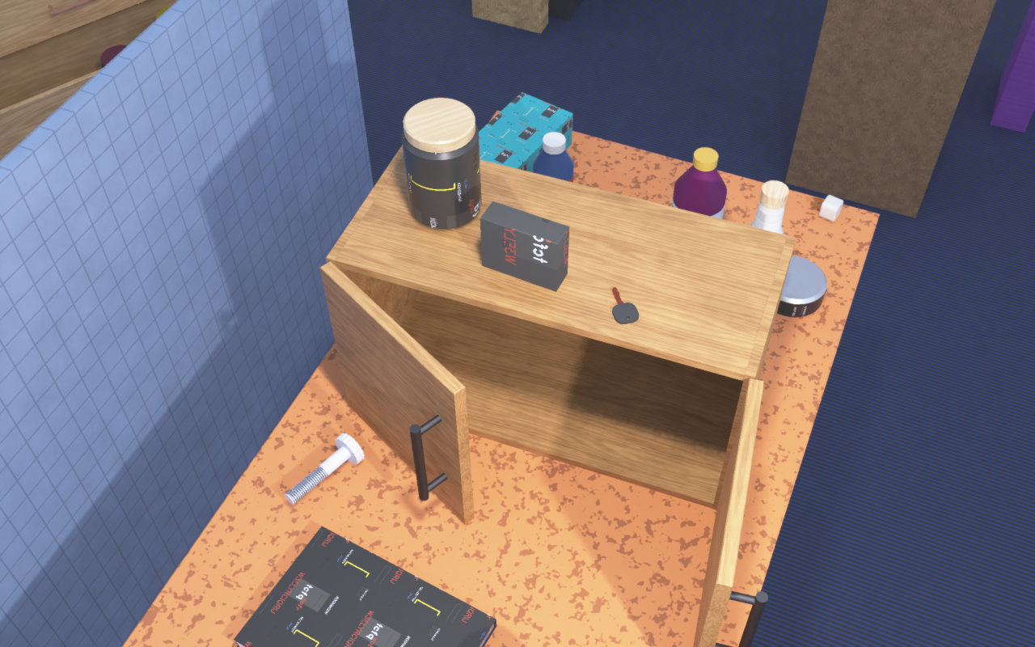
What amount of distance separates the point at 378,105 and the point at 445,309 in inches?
74.13

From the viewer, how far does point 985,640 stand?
6.933 ft

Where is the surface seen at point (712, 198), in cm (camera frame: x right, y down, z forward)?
(24.4, -15.6, 137.9)

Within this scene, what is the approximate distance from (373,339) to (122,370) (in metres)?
0.471

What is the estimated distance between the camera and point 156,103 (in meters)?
1.333

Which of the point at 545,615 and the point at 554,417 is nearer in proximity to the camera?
the point at 545,615

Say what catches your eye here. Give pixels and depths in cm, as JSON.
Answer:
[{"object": "key", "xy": [623, 310], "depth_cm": 110.9}, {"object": "box", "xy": [525, 246], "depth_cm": 109.9}]

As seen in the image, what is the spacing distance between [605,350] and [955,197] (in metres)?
1.893

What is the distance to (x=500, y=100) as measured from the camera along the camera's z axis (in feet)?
10.478

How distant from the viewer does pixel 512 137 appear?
1575 mm

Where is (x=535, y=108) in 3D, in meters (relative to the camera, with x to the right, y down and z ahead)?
(0.027, -0.315, 1.616)

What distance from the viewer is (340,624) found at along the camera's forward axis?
1137 mm

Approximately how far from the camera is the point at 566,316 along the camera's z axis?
1.108m

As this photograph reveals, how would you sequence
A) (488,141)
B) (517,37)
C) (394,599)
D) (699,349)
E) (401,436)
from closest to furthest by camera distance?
(699,349)
(394,599)
(401,436)
(488,141)
(517,37)

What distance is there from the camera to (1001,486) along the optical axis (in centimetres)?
233.7

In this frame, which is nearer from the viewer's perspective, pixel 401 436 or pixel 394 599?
pixel 394 599

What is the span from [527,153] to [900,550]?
1.244 metres

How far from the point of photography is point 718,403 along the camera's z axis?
1328 mm
